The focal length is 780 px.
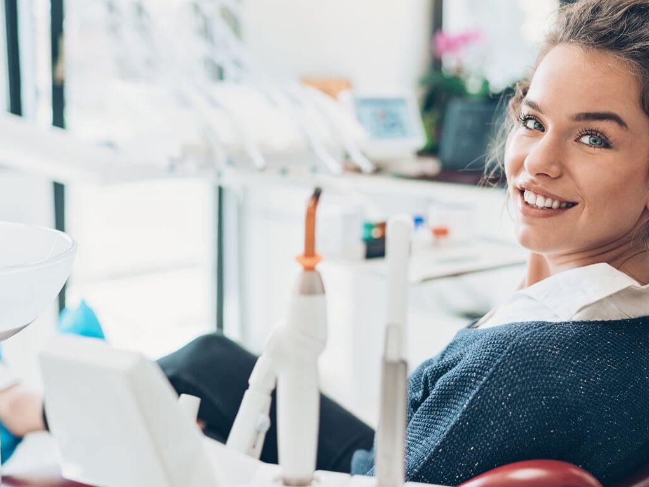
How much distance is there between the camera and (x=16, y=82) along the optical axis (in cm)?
245

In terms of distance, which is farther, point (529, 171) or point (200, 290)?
point (200, 290)

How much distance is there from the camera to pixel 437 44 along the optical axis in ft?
10.2

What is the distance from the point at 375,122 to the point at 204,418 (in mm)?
1554

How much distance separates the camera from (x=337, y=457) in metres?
1.25

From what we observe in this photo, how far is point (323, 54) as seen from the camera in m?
3.05

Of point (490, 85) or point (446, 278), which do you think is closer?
point (446, 278)

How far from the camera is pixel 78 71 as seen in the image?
101 inches

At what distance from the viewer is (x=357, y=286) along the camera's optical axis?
2633mm

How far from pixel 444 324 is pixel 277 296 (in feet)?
2.84

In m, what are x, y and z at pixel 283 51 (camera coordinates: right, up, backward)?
(-0.15, 0.71, -2.92)

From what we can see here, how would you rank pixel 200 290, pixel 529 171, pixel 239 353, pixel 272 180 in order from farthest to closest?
pixel 200 290, pixel 272 180, pixel 239 353, pixel 529 171

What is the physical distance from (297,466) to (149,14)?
5.74 ft

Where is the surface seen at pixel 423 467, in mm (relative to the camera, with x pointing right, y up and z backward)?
(110, -248, -858)

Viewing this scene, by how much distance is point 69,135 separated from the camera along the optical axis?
1.45 metres

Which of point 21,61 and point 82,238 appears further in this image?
point 82,238

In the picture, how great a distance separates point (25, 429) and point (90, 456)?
3.50 feet

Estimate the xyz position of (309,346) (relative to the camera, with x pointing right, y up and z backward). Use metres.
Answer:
(-0.01, -0.09, -0.67)

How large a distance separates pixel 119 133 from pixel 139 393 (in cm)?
167

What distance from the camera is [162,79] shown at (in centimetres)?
230

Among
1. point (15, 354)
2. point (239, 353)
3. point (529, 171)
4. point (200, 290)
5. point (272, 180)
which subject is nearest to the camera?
point (529, 171)

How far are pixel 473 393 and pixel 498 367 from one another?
0.12 ft

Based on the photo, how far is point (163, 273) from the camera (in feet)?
10.6
